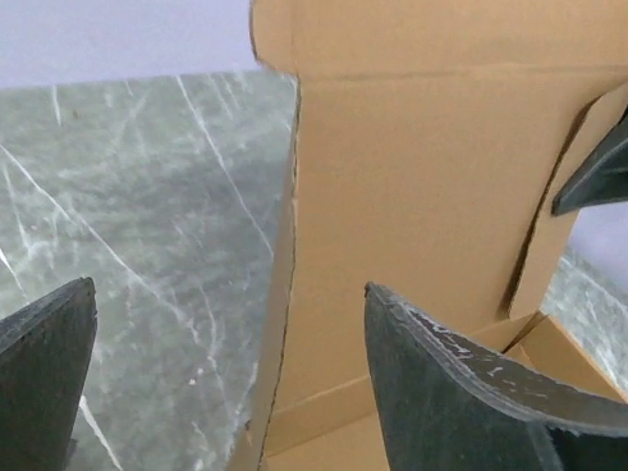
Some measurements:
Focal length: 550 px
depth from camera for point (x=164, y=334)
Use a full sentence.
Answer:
In camera coordinates, point (x=164, y=334) has a depth of 37.8cm.
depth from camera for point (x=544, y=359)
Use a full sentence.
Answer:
In camera coordinates, point (x=544, y=359) has a depth of 43.8cm.
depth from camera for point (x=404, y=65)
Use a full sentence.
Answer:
In camera coordinates, point (x=404, y=65) has a depth of 23.5cm.
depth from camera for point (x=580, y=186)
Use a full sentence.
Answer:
In camera coordinates, point (x=580, y=186) has a depth of 36.0cm.
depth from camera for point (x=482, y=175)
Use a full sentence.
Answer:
In camera coordinates, point (x=482, y=175) has a depth of 30.5cm.
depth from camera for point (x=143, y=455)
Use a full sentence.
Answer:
In camera coordinates, point (x=143, y=455) has a depth of 31.5cm.
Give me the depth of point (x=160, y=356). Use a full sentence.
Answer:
The camera sees point (x=160, y=356) at a depth of 36.5cm.
